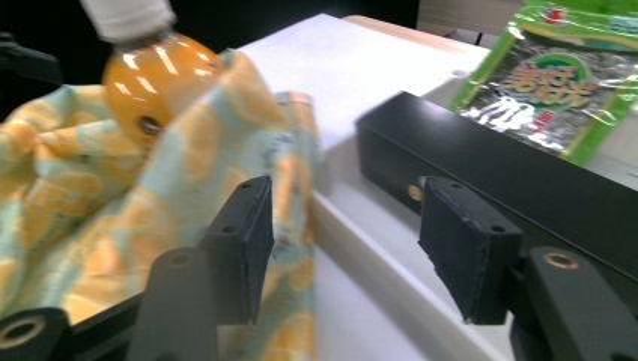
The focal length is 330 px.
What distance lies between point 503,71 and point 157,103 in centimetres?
25.4

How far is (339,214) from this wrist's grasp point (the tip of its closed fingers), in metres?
0.08

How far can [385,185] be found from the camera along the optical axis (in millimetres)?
241

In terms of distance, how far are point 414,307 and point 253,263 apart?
125mm

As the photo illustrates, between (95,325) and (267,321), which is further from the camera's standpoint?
(267,321)

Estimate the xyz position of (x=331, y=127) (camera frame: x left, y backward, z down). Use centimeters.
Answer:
(-1.3, -32.2, -5.2)

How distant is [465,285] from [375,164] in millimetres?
161

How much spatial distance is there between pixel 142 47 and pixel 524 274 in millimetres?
161

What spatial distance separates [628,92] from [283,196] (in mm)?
230

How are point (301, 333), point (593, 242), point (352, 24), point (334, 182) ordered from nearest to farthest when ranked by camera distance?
1. point (593, 242)
2. point (301, 333)
3. point (334, 182)
4. point (352, 24)

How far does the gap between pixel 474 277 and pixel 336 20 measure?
0.54 metres

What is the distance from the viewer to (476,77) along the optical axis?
27.1cm

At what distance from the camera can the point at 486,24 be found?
1.42m

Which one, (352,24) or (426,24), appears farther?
(426,24)

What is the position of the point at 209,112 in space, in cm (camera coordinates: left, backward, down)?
(4.6, -14.0, -2.9)

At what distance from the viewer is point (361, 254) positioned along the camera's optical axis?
7.71 inches

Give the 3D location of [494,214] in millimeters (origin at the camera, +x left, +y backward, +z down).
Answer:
(-42, -79, 8)

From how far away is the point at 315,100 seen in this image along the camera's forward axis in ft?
1.20

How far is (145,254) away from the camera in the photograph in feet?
0.45

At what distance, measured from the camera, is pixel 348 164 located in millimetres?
260

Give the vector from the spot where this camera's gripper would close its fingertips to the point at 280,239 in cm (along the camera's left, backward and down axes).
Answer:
(2.5, -3.1, 2.0)

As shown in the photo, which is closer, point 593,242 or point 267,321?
point 593,242

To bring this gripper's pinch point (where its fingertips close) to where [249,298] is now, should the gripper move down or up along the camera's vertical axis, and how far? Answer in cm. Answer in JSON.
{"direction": "down", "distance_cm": 2.0}

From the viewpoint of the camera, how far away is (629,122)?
0.22 meters

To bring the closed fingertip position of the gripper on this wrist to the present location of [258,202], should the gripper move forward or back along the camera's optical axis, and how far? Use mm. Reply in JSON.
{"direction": "back", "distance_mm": 27}

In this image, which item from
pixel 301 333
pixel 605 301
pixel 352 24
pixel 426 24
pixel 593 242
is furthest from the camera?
pixel 426 24

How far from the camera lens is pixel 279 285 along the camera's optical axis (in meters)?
0.19
